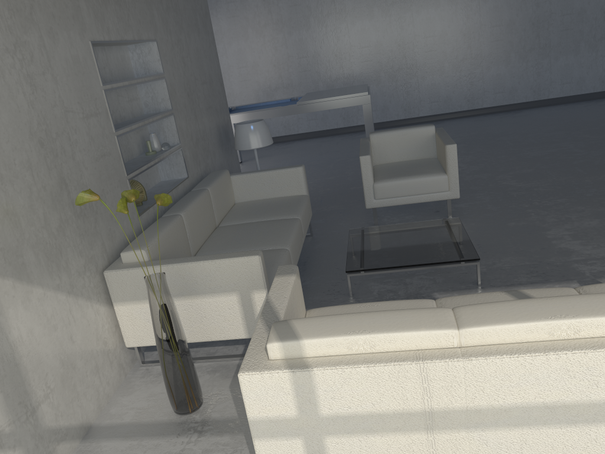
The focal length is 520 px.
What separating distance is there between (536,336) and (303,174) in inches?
112

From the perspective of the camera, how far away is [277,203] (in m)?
4.00

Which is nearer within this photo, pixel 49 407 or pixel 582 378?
pixel 582 378

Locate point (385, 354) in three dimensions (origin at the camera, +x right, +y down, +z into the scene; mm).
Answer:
(243, 374, 1532)

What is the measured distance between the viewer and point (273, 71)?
855cm

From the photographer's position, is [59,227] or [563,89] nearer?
[59,227]

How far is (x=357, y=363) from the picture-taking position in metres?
1.51

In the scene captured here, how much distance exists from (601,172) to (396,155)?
73.2 inches

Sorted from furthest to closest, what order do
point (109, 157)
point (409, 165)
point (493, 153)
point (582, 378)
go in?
point (493, 153), point (409, 165), point (109, 157), point (582, 378)

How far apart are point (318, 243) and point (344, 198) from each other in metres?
1.17

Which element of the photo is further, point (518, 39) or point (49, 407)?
point (518, 39)

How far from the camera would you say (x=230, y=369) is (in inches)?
104

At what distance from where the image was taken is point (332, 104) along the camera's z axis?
6.27m

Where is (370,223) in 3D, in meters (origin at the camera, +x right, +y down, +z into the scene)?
(0.57, -0.03, 4.40)

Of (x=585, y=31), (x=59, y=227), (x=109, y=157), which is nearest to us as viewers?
(x=59, y=227)

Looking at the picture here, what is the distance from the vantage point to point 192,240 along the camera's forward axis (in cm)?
324

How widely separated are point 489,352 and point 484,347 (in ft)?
0.08

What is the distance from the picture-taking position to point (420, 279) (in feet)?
10.7

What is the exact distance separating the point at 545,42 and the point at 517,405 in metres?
7.88

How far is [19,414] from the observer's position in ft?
6.43

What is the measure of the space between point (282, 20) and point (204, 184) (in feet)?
17.6

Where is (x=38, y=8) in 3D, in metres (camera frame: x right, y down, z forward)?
(-1.18, -0.98, 2.35)

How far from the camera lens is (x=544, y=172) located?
4.96 meters
